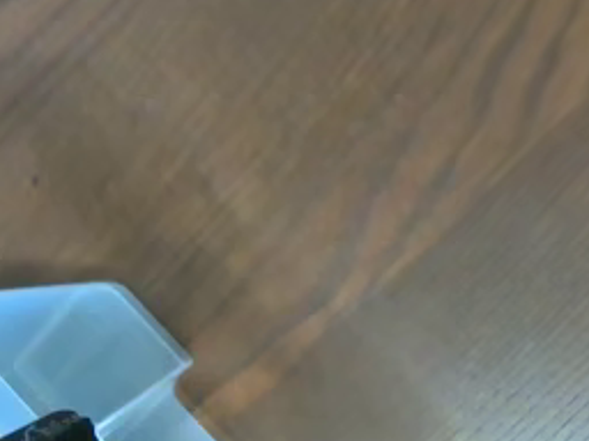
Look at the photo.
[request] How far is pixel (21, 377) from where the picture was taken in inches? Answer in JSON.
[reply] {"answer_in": 13.2}
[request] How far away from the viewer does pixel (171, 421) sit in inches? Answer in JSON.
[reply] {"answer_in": 15.9}
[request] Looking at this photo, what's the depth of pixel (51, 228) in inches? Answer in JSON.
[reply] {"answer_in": 17.1}
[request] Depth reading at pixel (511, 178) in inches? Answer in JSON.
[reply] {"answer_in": 13.4}
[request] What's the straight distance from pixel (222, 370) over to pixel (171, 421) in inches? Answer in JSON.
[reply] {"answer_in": 1.4}
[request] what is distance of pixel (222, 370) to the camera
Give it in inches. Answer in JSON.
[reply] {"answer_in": 15.9}
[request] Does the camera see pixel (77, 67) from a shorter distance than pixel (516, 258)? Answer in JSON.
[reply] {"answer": false}
